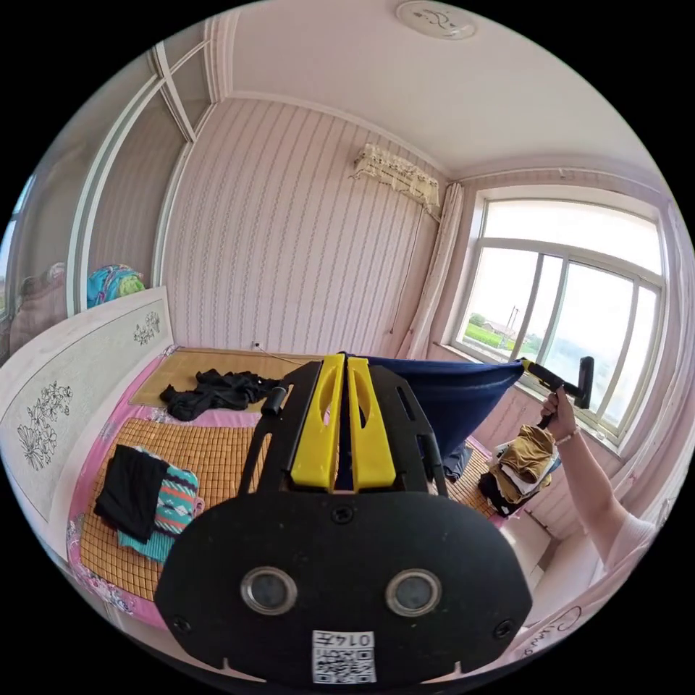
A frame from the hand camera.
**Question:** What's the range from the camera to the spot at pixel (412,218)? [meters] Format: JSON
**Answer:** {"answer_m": 2.23}

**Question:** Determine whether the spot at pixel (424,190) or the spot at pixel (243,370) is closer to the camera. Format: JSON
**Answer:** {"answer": "spot at pixel (243,370)"}

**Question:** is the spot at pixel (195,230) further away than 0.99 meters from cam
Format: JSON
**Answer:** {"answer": true}

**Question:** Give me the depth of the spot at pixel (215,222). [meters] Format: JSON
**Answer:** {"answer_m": 1.42}

